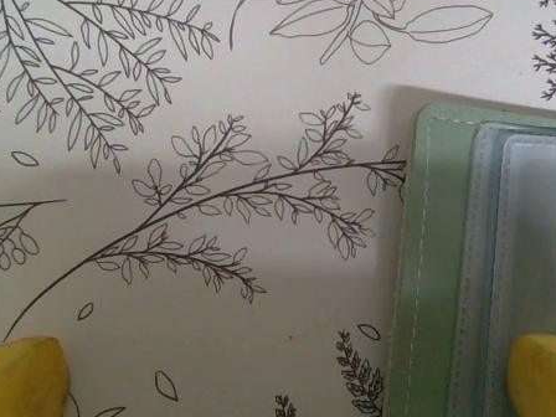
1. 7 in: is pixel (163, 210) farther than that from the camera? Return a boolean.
false
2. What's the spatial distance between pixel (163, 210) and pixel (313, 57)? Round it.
approximately 2 in
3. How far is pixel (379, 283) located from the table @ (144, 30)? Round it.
approximately 3 in
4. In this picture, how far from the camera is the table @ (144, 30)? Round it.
approximately 4 in
